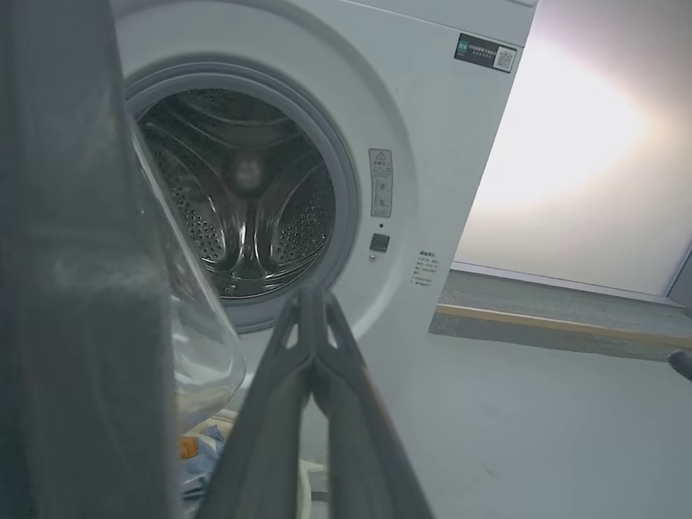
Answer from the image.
The depth at the spot at pixel (428, 378) is 102.1 cm.
The photo places the spot at pixel (522, 28) at a depth of 39.8 cm.
A string stretched from the spot at pixel (429, 389) to the spot at pixel (428, 378) would measure 4.0 cm.
The spot at pixel (429, 389) appears at a camera distance of 98.5 cm.
